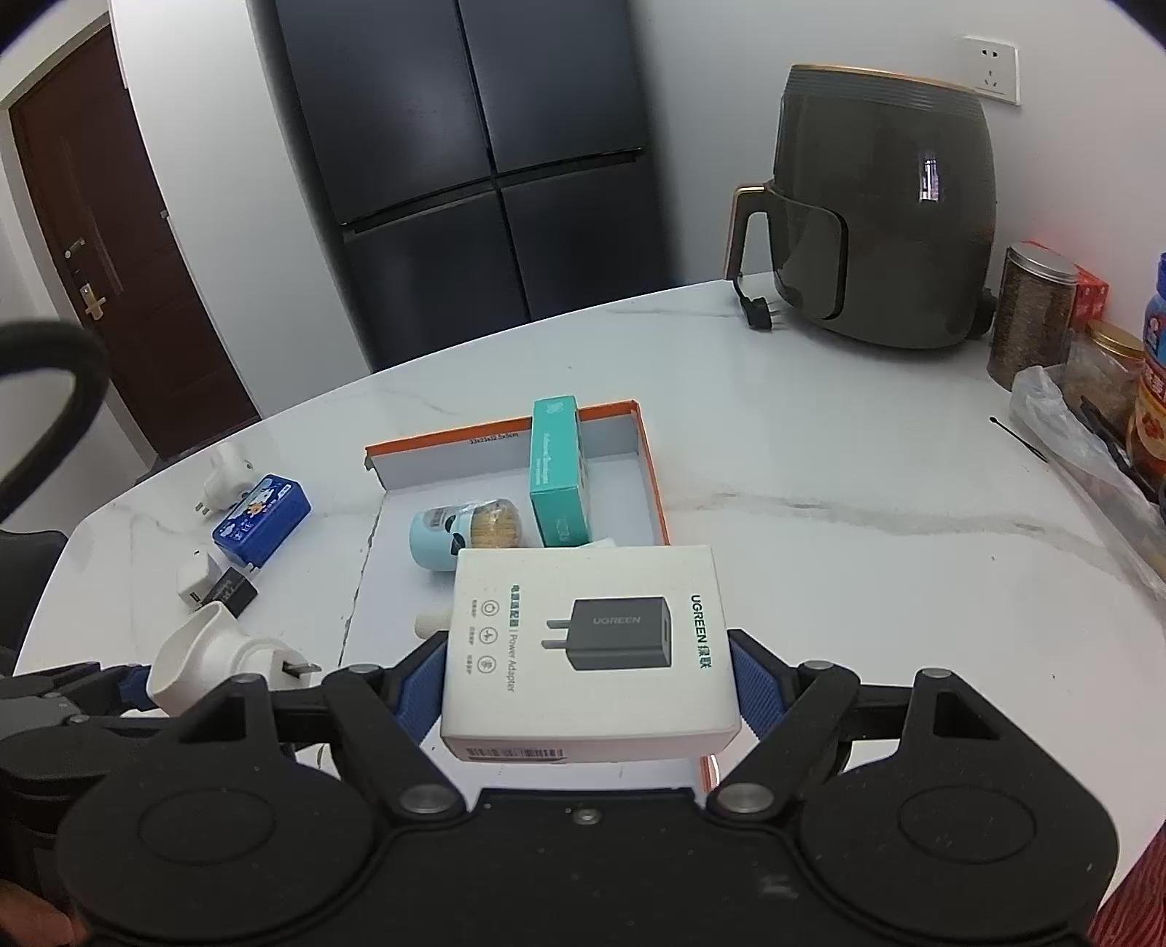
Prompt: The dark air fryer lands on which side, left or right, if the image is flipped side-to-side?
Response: left

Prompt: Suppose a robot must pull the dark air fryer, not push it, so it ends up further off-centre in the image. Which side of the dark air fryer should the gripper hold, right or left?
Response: right

